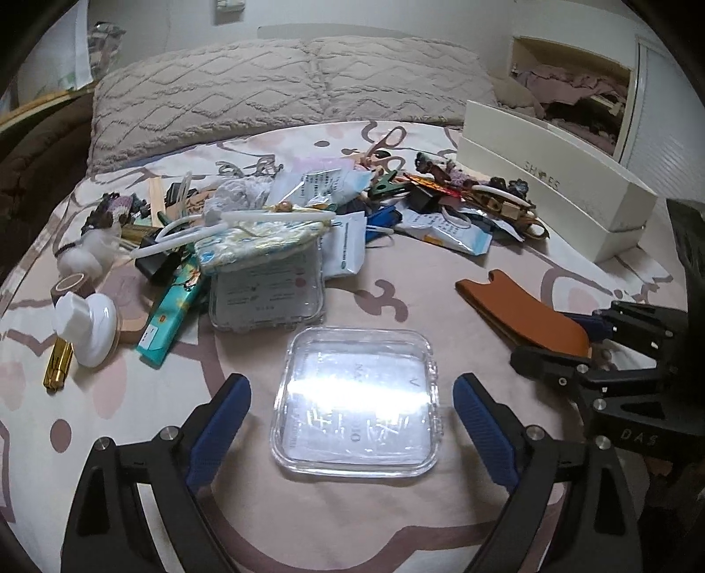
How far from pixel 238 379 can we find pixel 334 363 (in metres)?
0.051

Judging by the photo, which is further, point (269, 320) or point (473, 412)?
point (269, 320)

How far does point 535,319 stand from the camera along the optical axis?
142mm

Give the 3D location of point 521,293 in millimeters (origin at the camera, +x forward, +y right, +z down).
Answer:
(162, 120, -6)

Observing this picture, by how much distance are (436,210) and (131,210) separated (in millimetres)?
356

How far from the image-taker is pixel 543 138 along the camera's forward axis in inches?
9.16

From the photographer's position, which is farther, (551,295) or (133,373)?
(551,295)

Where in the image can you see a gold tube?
(56, 365)

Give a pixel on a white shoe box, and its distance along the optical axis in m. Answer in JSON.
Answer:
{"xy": [551, 194], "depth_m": 0.254}

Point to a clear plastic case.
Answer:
(356, 403)

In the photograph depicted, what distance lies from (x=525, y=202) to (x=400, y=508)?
0.264m

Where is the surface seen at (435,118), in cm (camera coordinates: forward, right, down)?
(64.2, 25.3, -54.7)

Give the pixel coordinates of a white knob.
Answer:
(88,325)

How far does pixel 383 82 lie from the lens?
1.930 ft

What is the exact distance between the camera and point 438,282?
18.0 centimetres

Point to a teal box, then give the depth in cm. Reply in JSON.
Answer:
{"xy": [171, 313], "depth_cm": 14.0}

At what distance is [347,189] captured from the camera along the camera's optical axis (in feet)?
0.680

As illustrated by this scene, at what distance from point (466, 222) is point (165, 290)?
0.252 metres

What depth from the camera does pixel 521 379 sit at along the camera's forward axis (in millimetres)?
126

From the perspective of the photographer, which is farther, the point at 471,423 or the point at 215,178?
the point at 215,178

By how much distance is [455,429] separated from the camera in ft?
0.360

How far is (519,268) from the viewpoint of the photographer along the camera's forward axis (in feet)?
0.645
